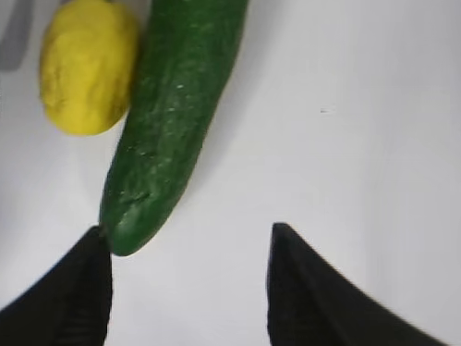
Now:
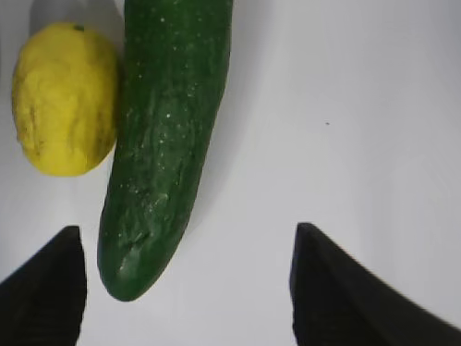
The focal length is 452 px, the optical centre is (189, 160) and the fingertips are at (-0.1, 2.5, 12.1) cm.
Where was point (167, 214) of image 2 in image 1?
[168, 177]
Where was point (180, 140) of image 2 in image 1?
[188, 110]
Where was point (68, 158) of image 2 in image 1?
[85, 118]
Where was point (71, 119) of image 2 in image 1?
[92, 82]
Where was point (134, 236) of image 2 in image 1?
[135, 194]
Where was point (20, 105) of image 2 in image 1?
[47, 64]
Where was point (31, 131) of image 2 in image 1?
[54, 89]
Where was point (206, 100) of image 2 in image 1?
[216, 76]
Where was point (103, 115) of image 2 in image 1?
[121, 82]
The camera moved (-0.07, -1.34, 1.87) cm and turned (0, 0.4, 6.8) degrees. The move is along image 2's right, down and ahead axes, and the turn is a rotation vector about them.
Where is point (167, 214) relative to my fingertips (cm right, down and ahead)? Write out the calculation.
Same point in image 1: (168, 177)
Lens distortion: small
Without the rotation = (168, 177) rotated by (0, -0.4, -6.8) degrees = (167, 180)
Parallax in y = 180 - 214 = -34 px
Pixels from centre = 180 - 160 = 20 px
Depth = (focal length * move down - pixels from centre * move ahead) / parallax = (452 * (-1.34) - 20 * 1.87) / (-34) = (-605.68 - 37.4) / (-34) = -643.08 / (-34) = 18.9 cm
Right of the camera = (x - centre x) * depth / focal length = (167 - 189) * 18.9 / 452 = -0.9 cm
Down from the camera = (y - centre y) * depth / focal length = (214 - 160) * 18.9 / 452 = 2.3 cm
From the fingertips = (right, down, depth) - fingertips = (-0.9, 2.3, 18.9) - (-0.1, 2.5, 12.1) = (-0.8, -0.2, 6.8) cm
Would closing now pinch that exact spot? no
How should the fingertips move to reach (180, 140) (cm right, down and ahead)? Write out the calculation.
Same point in image 1: (188, 110)
Lens distortion: small
Without the rotation = (188, 110) rotated by (0, -0.4, -6.8) degrees = (179, 111)
Parallax in y = 111 - 140 = -29 px
Pixels from centre = 111 - 160 = -49 px
Depth = (focal length * move down - pixels from centre * move ahead) / parallax = (452 * (-1.34) - (-49) * 1.87) / (-29) = (-605.68 - (-91.63)) / (-29) = -514.05 / (-29) = 17.7 cm
Right of the camera = (x - centre x) * depth / focal length = (180 - 189) * 17.7 / 452 = -0.4 cm
Down from the camera = (y - centre y) * depth / focal length = (140 - 160) * 17.7 / 452 = -0.8 cm
From the fingertips = (right, down, depth) - fingertips = (-0.4, -0.8, 17.7) - (-0.1, 2.5, 12.1) = (-0.3, -3.3, 5.6) cm
Would closing now pinch that exact spot? no
